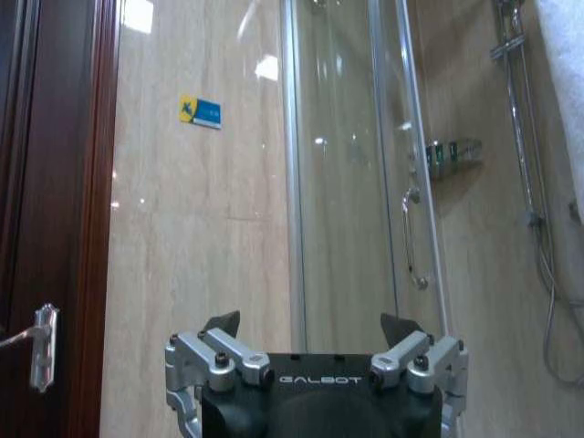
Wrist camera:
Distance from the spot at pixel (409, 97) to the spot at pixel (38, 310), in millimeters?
918 mm
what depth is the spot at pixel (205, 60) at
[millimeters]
899 mm
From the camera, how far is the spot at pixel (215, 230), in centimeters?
83.1 cm
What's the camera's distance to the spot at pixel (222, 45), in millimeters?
935 mm
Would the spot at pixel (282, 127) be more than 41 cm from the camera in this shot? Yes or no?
Yes
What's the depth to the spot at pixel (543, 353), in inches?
40.9 in
